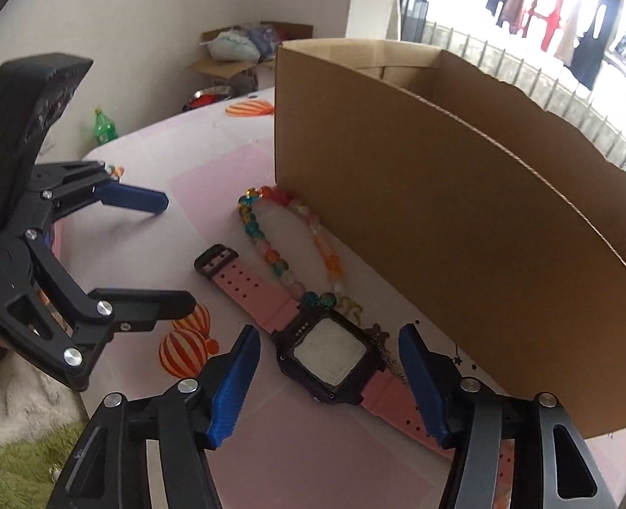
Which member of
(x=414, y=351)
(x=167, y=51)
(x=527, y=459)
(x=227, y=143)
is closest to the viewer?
(x=527, y=459)

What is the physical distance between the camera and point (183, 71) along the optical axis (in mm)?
1024

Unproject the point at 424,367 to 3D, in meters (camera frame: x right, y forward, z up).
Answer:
(0.037, 0.083, -0.038)

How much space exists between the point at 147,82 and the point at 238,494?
1435mm

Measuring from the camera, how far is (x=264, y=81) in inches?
35.01

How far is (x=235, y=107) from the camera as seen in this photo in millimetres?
320

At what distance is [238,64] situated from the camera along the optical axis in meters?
0.817

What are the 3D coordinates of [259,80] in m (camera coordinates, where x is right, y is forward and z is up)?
(-0.208, 0.873, 0.644)

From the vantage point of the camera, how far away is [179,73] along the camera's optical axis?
1.022 metres

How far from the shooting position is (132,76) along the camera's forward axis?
2.796 ft

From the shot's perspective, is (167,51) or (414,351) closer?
(414,351)

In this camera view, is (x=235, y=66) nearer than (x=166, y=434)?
No

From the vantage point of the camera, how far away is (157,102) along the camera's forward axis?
1.053m

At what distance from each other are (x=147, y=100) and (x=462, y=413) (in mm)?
1482

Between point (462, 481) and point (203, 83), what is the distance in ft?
5.132

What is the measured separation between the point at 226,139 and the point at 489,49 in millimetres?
2104

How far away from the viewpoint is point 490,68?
1347mm

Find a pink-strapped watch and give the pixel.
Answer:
[325,359]
